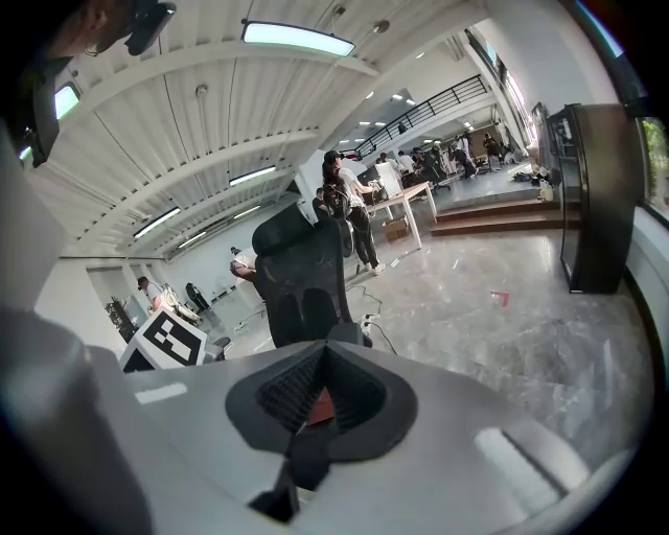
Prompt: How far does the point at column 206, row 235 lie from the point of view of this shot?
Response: 440.9 centimeters.

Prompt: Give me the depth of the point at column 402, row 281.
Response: Estimated at 159.5 centimeters.

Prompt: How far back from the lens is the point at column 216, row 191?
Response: 364.5 centimeters.

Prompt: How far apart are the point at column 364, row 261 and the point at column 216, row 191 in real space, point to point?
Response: I get 440.1 centimeters.

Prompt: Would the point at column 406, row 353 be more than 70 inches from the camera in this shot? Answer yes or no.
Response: no

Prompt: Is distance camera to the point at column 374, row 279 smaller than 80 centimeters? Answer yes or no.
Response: no

